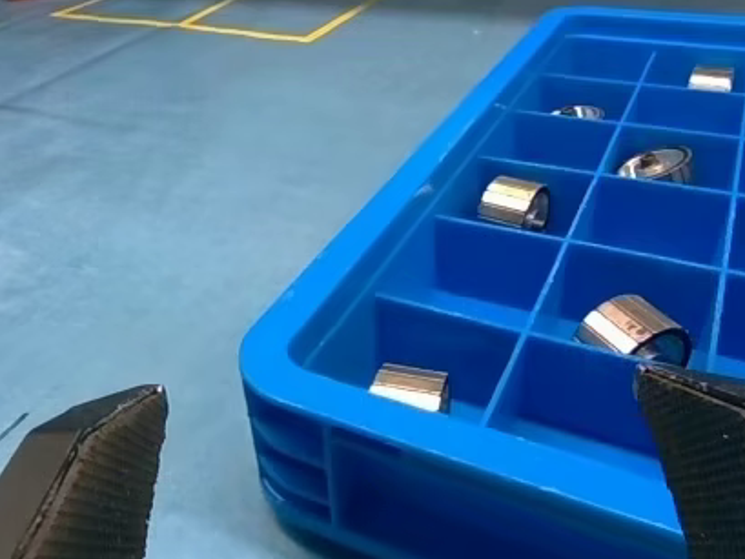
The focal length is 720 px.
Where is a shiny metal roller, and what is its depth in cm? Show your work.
Location: (625, 325)
Endpoints: (591, 313), (690, 344)
Size in the image = √((690 - 591)² + (344 - 313)²) = 104 px
Actual size ≈ 3.1 cm
Depth = focal length · actual size / size in the image = 720 · 3.1 / 104 = 21.5 cm
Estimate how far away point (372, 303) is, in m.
0.228
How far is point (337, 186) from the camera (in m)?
0.380
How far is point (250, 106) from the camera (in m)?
0.481
